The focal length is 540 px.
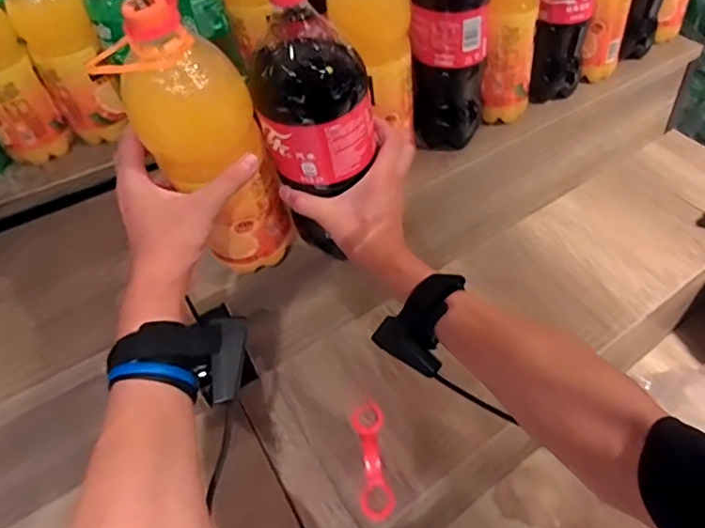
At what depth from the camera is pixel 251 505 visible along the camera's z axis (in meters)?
0.722

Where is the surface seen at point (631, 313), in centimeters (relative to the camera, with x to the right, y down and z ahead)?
(43.2, 7.7, 79.4)

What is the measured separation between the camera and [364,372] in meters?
0.787

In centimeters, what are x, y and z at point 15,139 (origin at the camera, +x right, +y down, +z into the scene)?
(-45.9, -18.0, 81.8)

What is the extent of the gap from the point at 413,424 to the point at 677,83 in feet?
2.724

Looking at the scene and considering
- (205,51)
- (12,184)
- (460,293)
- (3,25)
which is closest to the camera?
(205,51)

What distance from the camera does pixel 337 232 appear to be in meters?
0.535

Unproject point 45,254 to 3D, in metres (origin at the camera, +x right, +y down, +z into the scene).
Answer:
(-0.366, -0.019, 0.732)

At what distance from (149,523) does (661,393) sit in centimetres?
59.4

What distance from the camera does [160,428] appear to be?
0.405m

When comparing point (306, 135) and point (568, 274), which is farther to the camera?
point (568, 274)

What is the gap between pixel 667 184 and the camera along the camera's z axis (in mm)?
974

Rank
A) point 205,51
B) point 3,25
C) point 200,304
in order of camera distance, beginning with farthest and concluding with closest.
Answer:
point 3,25 → point 200,304 → point 205,51

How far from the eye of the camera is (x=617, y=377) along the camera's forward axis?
0.409 metres

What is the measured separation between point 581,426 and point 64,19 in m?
0.791

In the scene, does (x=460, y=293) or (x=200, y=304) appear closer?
(x=460, y=293)

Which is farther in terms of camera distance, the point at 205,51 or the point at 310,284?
the point at 310,284

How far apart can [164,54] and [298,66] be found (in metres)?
0.102

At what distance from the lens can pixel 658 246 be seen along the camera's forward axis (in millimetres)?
875

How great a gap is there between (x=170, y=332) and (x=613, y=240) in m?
0.748

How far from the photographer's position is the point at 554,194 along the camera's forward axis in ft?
3.105

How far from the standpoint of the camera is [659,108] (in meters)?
0.987

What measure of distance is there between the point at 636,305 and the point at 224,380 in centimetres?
64.2
